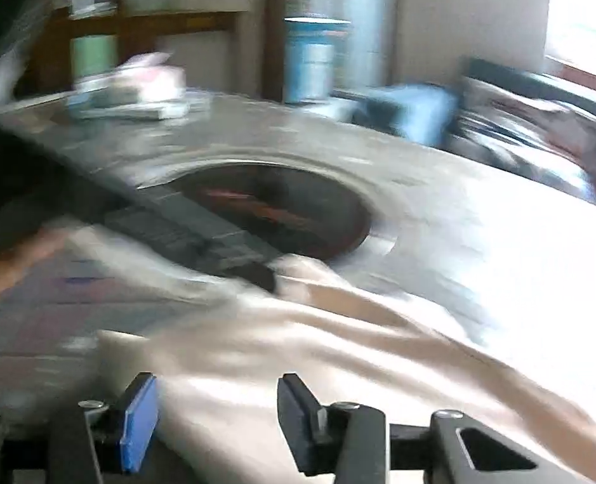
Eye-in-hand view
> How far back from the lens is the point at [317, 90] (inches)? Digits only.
148.2
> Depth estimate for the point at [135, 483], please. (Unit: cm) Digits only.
17.6
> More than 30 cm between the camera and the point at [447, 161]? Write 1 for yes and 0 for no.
1
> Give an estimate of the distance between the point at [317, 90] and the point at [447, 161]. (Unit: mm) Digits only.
3347
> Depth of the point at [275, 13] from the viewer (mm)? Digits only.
2572
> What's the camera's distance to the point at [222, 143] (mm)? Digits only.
587
